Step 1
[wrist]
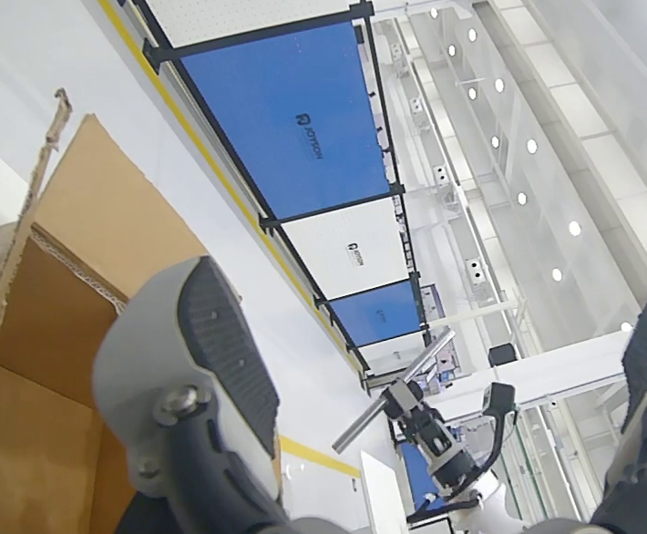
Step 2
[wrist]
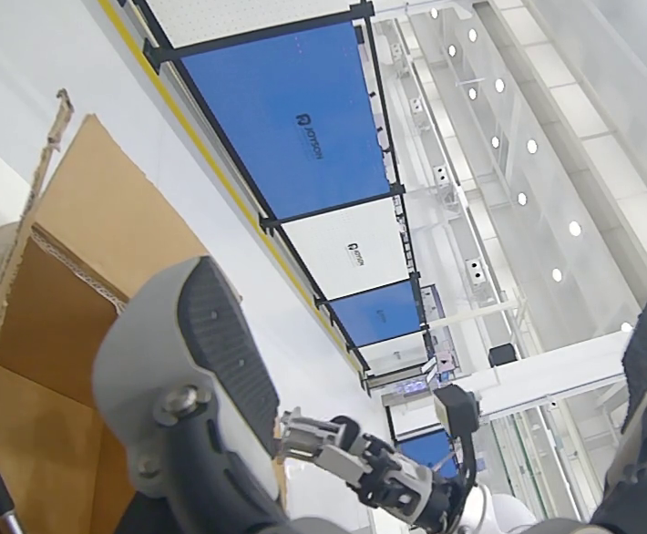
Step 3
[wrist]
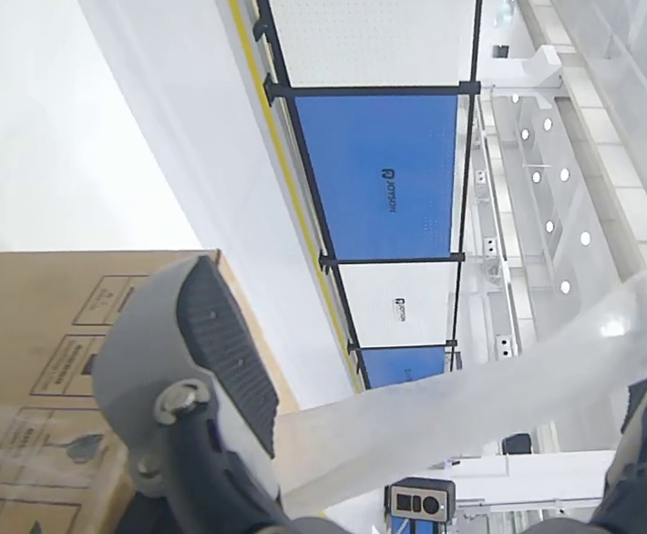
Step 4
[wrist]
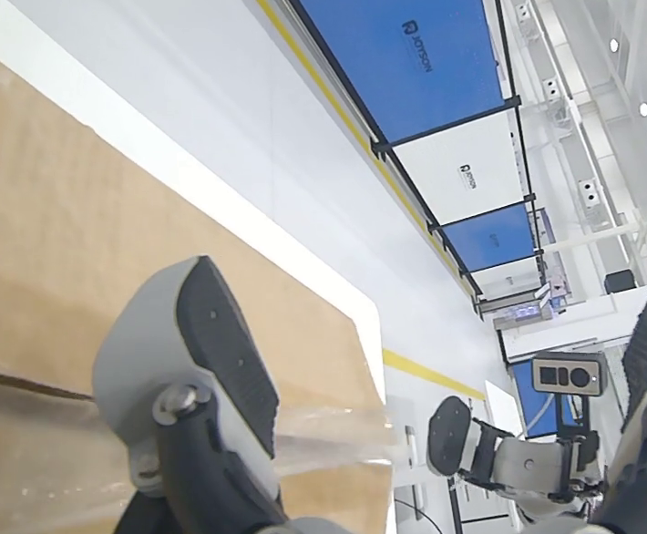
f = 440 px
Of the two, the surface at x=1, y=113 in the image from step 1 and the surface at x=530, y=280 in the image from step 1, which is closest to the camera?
surface at x=1, y=113 in the image from step 1
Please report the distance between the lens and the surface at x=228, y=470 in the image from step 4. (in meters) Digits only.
0.08
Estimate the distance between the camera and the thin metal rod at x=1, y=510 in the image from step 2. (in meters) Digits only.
0.42
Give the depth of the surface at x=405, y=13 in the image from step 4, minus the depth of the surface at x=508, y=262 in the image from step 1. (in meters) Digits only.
-4.93
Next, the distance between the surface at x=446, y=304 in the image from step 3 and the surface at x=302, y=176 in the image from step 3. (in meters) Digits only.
1.74
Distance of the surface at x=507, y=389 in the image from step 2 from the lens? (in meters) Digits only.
5.62
